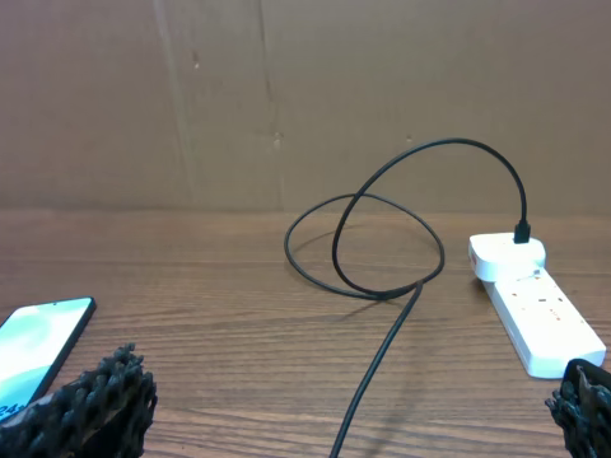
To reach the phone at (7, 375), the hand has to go left.
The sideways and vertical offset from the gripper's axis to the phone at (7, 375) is 29 centimeters left and 18 centimeters down.
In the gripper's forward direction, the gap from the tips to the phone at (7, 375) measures 18 centimeters.
